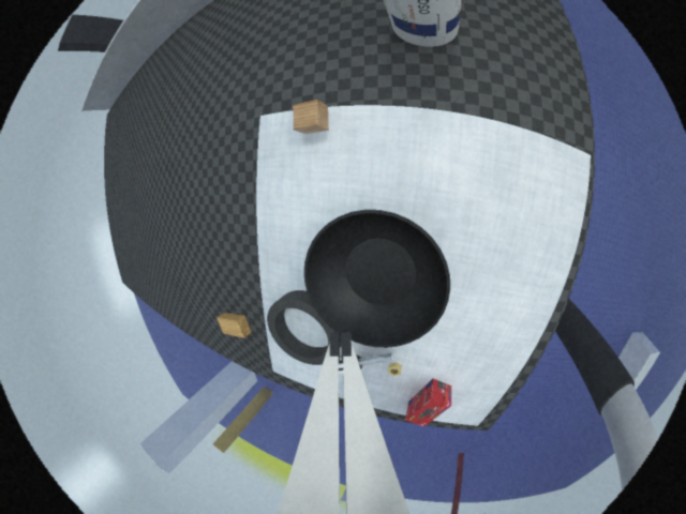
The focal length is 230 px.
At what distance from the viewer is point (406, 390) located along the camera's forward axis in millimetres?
266

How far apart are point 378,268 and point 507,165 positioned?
0.160 meters

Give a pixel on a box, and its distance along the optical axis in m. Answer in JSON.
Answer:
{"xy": [429, 403], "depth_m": 0.216}

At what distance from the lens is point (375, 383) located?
0.281 metres

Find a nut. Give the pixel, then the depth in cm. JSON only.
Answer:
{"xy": [394, 371], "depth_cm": 25.9}

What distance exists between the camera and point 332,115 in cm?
19.4

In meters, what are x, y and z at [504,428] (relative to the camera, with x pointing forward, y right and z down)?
(1.121, 1.308, 1.394)

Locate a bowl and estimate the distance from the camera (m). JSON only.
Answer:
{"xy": [377, 277], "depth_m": 0.227}

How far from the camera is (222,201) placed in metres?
0.278

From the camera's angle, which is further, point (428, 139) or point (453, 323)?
point (453, 323)

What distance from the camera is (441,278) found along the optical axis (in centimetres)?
18.1

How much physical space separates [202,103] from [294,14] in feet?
0.617

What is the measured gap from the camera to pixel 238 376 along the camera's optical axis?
174.4 cm

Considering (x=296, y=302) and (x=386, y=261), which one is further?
(x=296, y=302)

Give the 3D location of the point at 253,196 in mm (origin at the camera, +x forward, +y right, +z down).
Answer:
(256, -110, -74)

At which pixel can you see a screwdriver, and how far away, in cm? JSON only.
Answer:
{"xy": [369, 360], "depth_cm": 25.2}

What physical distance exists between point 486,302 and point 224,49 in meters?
0.480

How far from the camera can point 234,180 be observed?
26.0cm

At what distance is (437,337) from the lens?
227 mm

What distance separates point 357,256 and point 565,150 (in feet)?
0.797

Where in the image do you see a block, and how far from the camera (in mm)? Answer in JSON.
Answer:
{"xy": [310, 117], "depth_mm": 176}
